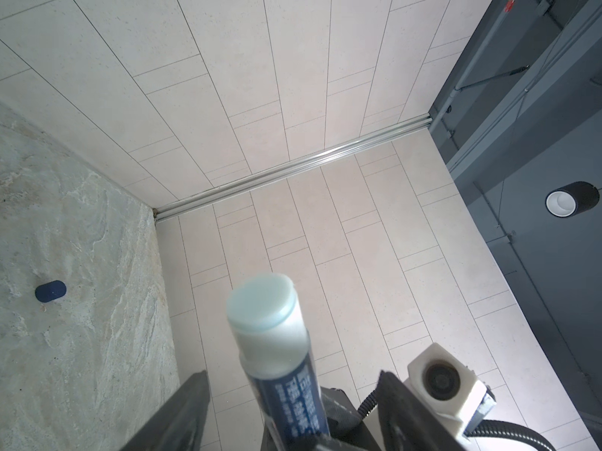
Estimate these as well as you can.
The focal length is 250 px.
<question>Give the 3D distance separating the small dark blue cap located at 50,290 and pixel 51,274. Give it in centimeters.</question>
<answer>~4.6 cm</answer>
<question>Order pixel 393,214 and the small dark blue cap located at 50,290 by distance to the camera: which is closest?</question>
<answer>Pretty sure it's the small dark blue cap located at 50,290.</answer>
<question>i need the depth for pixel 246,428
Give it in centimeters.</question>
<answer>Depth: 64.1 cm.</answer>
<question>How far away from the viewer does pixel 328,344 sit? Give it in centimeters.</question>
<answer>Roughly 69.9 cm from the viewpoint.</answer>
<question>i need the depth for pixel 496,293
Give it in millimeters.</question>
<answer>The camera is 723 mm from pixel 496,293.</answer>
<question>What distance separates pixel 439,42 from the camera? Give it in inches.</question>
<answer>About 25.4 in from the camera.</answer>
